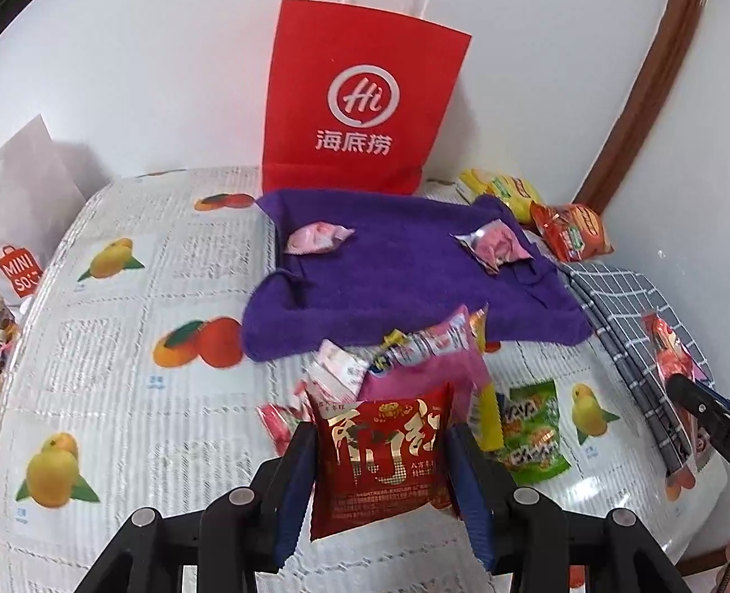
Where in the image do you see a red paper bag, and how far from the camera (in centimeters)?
(361, 102), 36.3 centimeters

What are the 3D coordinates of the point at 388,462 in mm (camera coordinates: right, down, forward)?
(7, 52, 98)

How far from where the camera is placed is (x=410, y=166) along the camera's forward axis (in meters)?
0.450

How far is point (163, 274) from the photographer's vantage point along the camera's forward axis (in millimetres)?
306

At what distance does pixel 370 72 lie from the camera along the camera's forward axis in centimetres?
33.4

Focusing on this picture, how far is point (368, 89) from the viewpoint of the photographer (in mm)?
351

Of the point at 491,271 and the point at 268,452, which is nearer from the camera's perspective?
the point at 268,452

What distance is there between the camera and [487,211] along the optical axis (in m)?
0.462

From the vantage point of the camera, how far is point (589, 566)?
47 millimetres

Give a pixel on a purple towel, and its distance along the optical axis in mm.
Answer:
[405, 275], 365 mm

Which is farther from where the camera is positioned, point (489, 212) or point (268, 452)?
point (489, 212)

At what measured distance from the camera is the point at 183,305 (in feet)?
0.929

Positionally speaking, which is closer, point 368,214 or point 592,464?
point 592,464

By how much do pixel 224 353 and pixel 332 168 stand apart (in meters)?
0.283

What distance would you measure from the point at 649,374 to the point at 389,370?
339 mm

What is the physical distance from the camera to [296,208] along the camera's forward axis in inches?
15.35

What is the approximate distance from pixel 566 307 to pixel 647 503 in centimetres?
24.4

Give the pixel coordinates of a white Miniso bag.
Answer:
[16,225]

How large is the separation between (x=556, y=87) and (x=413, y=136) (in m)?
0.345

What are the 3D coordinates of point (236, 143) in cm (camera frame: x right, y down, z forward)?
(-20.1, -24.5, 47.3)
